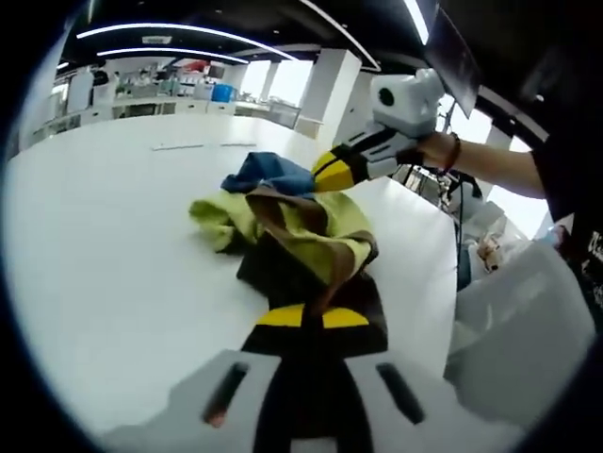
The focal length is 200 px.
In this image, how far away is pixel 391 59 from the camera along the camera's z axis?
10.117 ft

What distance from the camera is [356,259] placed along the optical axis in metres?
0.131

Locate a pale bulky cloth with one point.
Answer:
(527,340)

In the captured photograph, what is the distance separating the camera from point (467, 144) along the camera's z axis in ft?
0.645

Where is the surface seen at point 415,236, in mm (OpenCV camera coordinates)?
(208, 28, 349)

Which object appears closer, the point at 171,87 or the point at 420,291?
the point at 420,291

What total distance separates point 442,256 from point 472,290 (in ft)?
0.345

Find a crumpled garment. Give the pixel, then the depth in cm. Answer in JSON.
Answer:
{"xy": [293, 227], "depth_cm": 14.2}

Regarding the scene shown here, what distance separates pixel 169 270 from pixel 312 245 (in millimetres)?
122

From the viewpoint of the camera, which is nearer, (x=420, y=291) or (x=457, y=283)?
(x=420, y=291)

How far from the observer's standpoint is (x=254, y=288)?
0.153m

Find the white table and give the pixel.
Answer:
(93, 256)

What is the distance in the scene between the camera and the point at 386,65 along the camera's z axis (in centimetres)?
345.9

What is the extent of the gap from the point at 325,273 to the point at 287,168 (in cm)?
13.7

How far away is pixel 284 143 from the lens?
2.074 feet

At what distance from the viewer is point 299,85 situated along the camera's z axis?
4.807 metres

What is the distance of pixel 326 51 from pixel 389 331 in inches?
211.02

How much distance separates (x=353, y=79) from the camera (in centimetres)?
388.4

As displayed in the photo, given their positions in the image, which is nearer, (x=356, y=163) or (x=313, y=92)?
(x=356, y=163)

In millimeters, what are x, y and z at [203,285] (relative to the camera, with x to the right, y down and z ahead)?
(-85, 50, 136)
